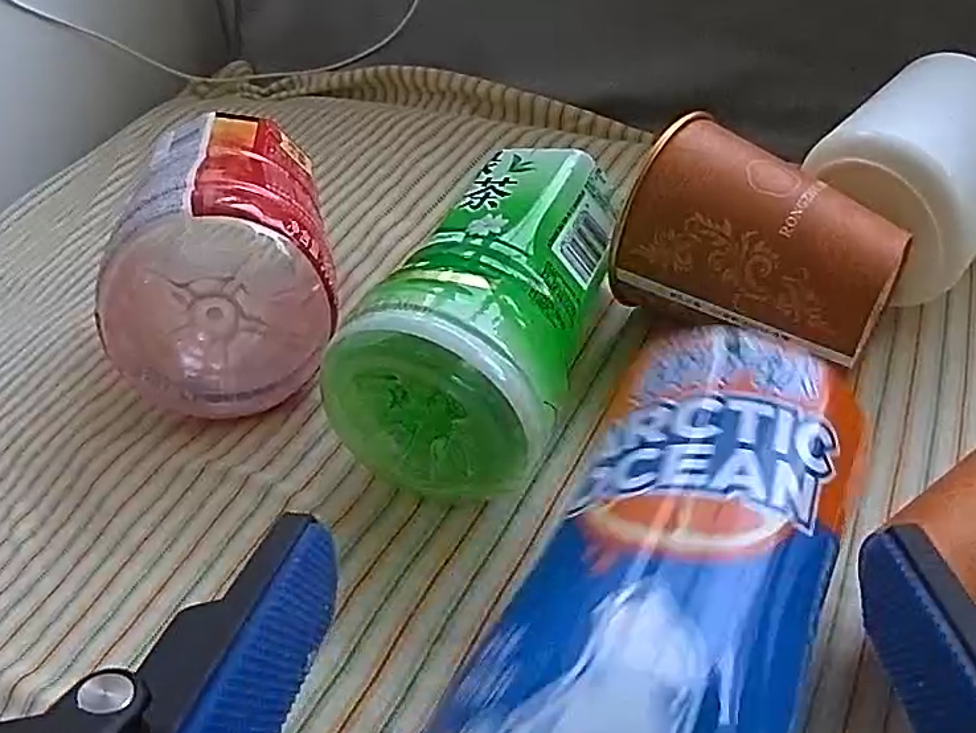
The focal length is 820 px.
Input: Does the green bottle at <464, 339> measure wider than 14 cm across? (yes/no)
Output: No.
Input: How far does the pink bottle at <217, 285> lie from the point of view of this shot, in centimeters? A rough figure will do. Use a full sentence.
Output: The depth of the pink bottle at <217, 285> is 23 cm.
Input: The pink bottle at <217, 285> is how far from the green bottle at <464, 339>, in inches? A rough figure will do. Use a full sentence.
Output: The pink bottle at <217, 285> lies at a distance from the green bottle at <464, 339> of about 4 in.
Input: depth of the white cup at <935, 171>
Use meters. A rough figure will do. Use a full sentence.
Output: Relative to the camera, the white cup at <935, 171> sits at a depth of 0.25 m.
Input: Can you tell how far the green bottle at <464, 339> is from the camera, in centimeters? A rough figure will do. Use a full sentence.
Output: Along the camera's viewing axis, the green bottle at <464, 339> is 20 cm out.
